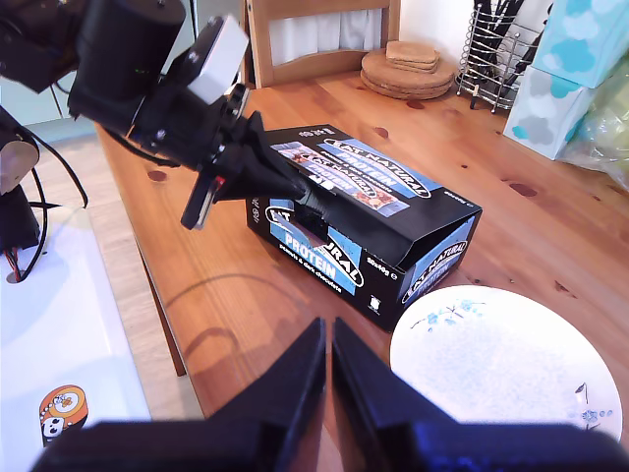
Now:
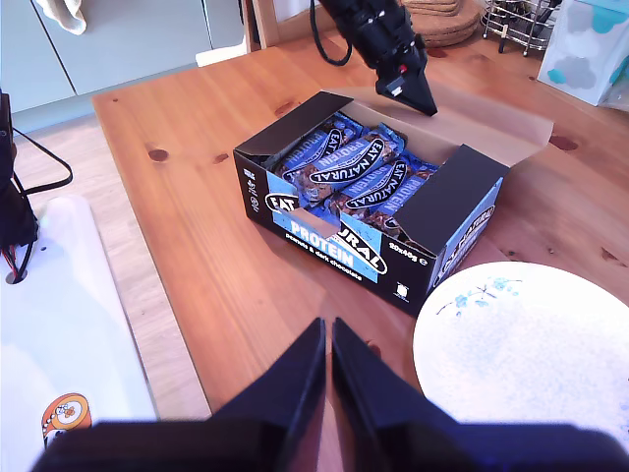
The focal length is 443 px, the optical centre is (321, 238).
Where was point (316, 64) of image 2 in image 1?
[307, 106]
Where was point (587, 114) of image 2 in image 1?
[545, 166]
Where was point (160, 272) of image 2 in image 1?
[156, 282]
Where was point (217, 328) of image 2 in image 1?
[209, 334]
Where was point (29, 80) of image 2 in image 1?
[17, 100]
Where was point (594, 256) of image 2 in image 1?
[548, 287]
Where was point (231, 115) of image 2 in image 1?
hidden
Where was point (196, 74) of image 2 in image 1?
hidden
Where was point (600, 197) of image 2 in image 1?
[554, 237]
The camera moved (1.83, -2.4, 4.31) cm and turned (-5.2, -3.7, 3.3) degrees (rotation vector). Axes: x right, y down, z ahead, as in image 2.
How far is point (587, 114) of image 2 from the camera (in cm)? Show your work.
Same point in image 1: (545, 166)
Lens distortion: small
Without the rotation = (545, 166) rotated by (5.2, 3.7, -3.3) degrees = (581, 106)
Parallax in y = 106 - 114 = -8 px, too small to triangulate
Depth ≈ 61.8 cm
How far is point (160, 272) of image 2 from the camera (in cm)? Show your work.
Same point in image 1: (156, 282)
Lens distortion: small
Without the rotation = (156, 282) rotated by (5.2, 3.7, -3.3) degrees = (190, 250)
Parallax in x = 190 - 160 = 30 px
Pixels from centre = 190 - 321 = -131 px
Depth = (focal length * move right - pixels from centre * move ahead) / parallax = (443 * 1.83 - (-131) * 4.31) / 30 = (810.69 - (-564.61)) / 30 = 1375.3 / 30 = 45.8 cm
